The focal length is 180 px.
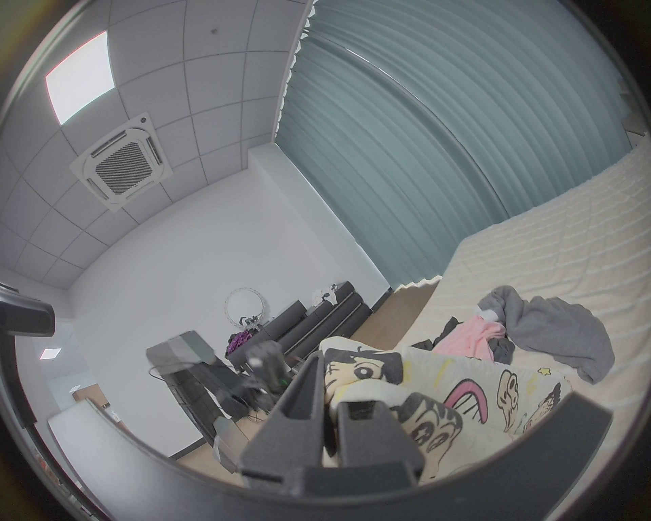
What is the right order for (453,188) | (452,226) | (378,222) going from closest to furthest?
(453,188) → (452,226) → (378,222)

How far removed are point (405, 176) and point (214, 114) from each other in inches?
83.43

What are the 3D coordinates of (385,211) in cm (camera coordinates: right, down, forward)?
(64.0, -51.8, 176.8)

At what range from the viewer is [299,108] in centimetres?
169.0

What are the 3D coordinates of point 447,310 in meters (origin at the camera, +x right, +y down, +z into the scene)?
(0.516, 0.210, 0.636)

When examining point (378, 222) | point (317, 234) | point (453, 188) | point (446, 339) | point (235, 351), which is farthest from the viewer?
point (317, 234)

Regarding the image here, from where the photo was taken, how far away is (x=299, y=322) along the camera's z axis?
187.2 cm

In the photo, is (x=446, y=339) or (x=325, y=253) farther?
(x=325, y=253)

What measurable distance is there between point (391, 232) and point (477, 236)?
98.7 cm

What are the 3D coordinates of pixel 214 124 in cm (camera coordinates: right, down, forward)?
(-127.8, -156.5, 149.9)

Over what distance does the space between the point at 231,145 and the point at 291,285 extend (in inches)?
82.48

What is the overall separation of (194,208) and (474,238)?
3138 mm

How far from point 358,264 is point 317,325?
0.949 metres

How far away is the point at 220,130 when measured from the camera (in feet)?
5.357

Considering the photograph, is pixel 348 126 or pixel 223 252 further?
pixel 223 252

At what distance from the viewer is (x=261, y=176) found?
2.372 m

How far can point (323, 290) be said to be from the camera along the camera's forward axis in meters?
2.221

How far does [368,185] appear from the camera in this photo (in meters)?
1.732

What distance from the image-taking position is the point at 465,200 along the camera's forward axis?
110.4 cm

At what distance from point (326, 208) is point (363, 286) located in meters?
1.171

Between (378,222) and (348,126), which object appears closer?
(348,126)

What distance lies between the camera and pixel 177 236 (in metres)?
1.925

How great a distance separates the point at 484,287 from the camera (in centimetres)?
54.9
